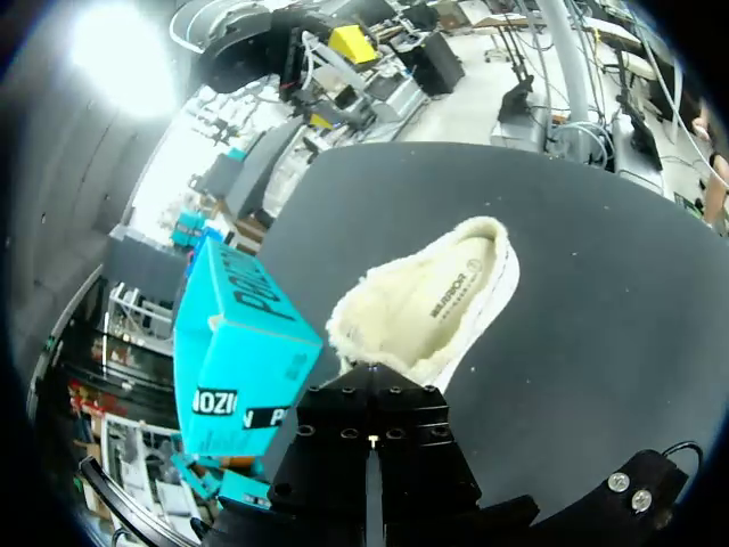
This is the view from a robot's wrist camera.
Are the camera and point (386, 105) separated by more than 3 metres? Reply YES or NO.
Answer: NO
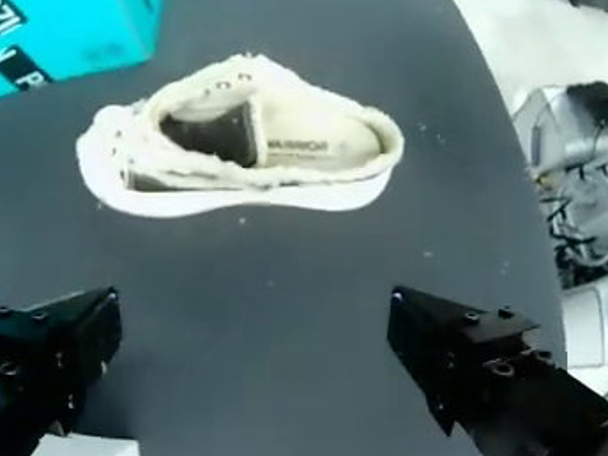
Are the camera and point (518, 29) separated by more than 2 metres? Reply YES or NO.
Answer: NO
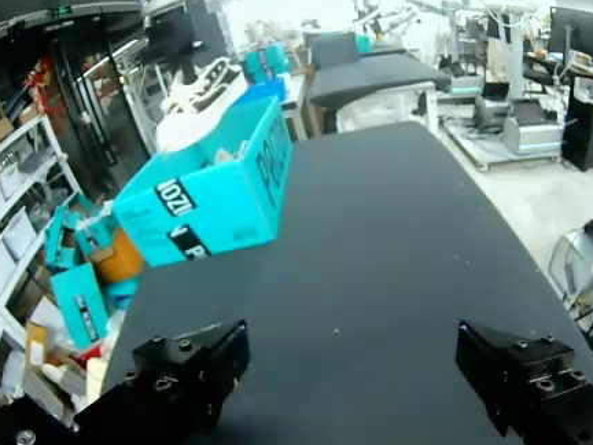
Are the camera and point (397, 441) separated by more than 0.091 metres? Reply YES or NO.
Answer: YES
